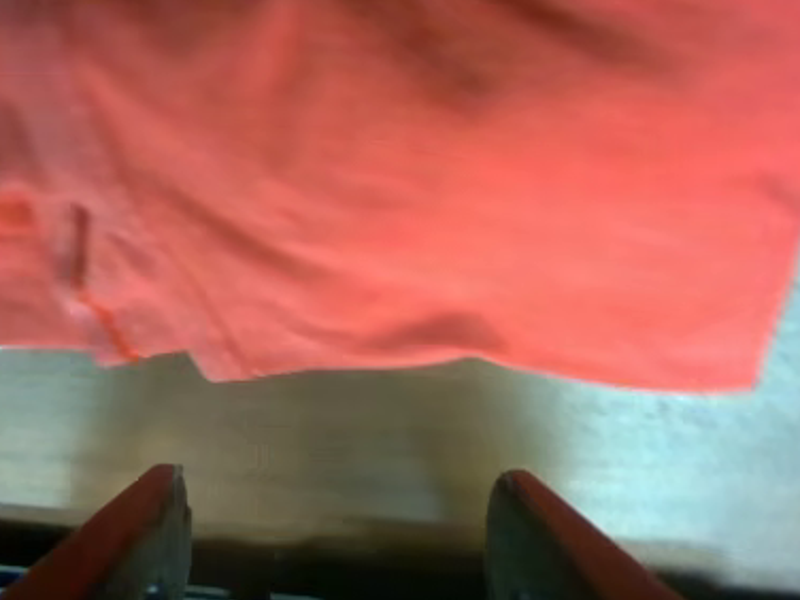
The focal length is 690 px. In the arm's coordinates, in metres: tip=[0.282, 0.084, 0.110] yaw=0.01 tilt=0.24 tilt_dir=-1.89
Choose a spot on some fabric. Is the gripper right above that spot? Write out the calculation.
Fabric: at (339, 115)
Spot straight below the gripper: (366, 181)
Gap right in the picture ~ -0.006 m
Gap up in the picture ~ 0.017 m
Picture right, in the arm's axes = (cos(yaw), sin(yaw)) = (cos(0.01), sin(0.01)) = (1.000, 0.010)
Picture up, in the arm's axes = (-sin(yaw), cos(yaw)) = (-0.010, 1.000)
Move = gap right * picture right + gap up * picture up = -0.006 * (1.000, 0.010) + 0.017 * (-0.010, 1.000) = (-0.006, 0.017) m
New position = tip + move = (0.282, 0.084) + (-0.006, 0.017) = (0.276, 0.101) m
Length of the move = sqrt((-0.006)**2 + 0.017**2) = 0.018 m
Lined up (within 0.02 m)? 0.018 < 0.02, so yes
